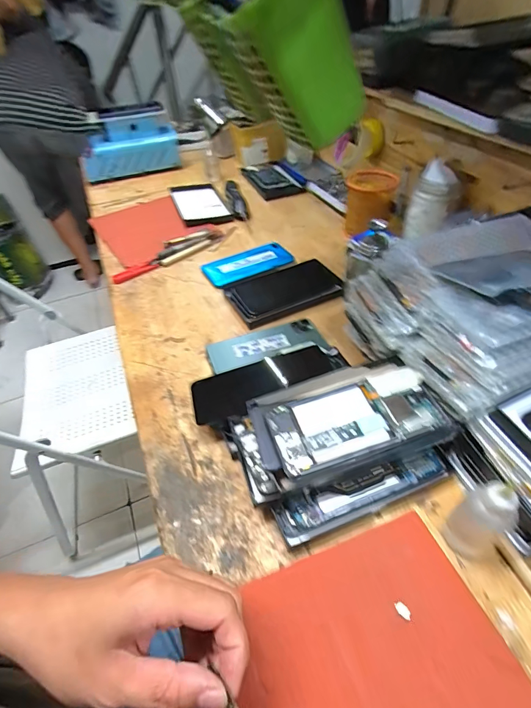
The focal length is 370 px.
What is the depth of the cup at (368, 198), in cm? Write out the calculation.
Edges: (359, 169), (359, 233)
Real size across the line of sight ≈ 12.0 cm
Size in pixels = 233 - 169 = 64 px
Depth = focal length · real size / size in pixels = 370 · 12.0 / 64 = 69.4 cm
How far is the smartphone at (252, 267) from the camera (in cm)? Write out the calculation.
Edges: (207, 278), (289, 251)
Real size across the line of sight ≈ 15.3 cm
Size in pixels = √((289 - 207)² + (278 - 251)²) = 86 px
Depth = focal length · real size / size in pixels = 370 · 15.3 / 86 = 65.8 cm
